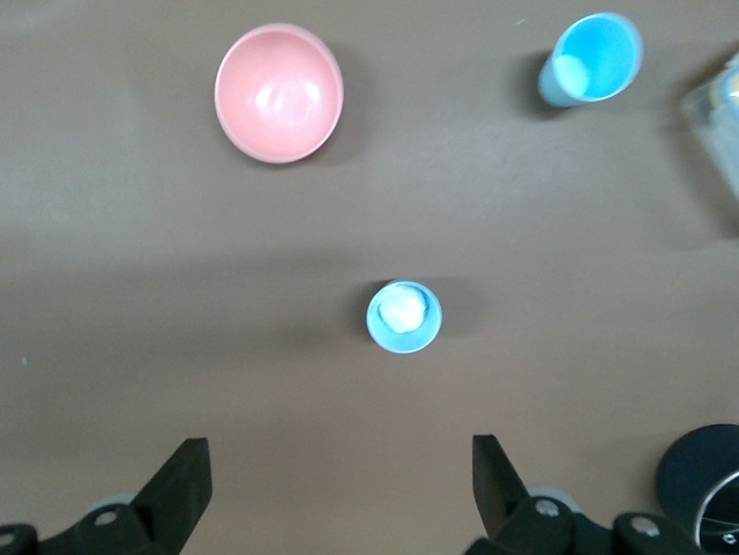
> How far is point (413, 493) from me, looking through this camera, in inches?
about 23 in
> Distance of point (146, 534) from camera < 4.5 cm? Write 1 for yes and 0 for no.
0
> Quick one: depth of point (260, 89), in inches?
about 20 in
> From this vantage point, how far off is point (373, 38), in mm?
about 497 mm
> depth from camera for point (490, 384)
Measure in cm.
about 56 cm
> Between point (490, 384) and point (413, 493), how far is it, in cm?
about 18 cm
